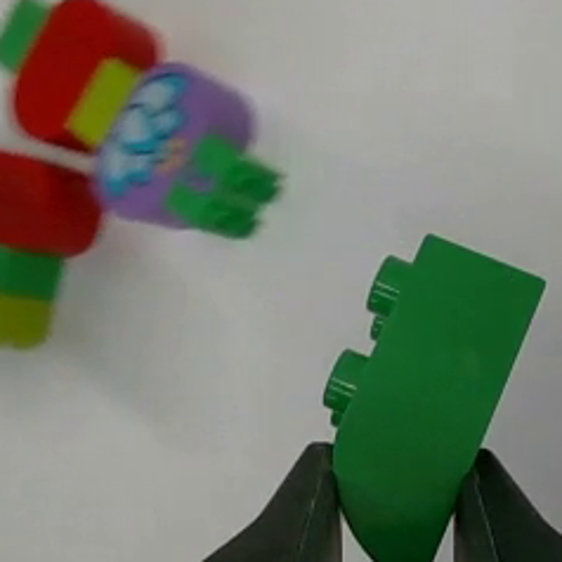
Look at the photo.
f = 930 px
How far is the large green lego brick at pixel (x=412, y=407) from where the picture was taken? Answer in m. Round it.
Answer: 0.13
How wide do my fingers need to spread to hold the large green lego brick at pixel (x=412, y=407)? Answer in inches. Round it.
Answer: 1
